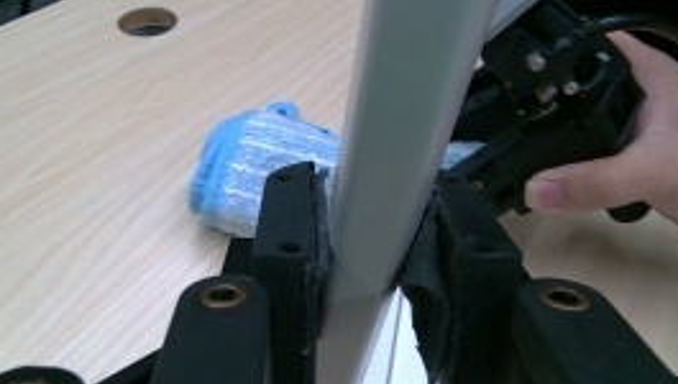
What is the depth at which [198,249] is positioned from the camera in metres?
0.303

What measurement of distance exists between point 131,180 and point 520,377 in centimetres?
30.2

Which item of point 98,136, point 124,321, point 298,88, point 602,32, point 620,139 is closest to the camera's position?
point 602,32

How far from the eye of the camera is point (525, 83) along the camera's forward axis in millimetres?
231

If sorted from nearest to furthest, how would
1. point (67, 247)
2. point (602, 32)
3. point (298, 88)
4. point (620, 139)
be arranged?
point (602, 32), point (620, 139), point (67, 247), point (298, 88)

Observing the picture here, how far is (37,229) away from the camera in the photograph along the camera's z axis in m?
0.303

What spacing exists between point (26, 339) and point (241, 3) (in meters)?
0.342

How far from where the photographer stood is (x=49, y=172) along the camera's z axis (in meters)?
0.333

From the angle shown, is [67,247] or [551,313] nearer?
[551,313]

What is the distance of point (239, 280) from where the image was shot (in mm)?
76

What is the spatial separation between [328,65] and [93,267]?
9.32 inches

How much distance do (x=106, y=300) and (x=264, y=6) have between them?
313 mm

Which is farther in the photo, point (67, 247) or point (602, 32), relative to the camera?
point (67, 247)

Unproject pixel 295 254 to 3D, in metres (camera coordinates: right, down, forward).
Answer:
(-0.006, 0.009, 0.078)

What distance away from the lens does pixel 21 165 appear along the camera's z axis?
336 millimetres

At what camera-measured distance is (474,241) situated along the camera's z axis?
81 mm

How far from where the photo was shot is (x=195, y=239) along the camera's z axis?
30.8 cm

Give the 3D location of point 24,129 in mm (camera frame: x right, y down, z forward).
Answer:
(-209, -42, 358)

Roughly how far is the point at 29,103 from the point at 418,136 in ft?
1.257

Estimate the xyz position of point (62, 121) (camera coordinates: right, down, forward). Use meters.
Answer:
(-0.187, -0.047, 0.366)

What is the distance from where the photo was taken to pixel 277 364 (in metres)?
0.080

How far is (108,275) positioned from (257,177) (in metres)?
0.094

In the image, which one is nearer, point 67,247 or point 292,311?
point 292,311
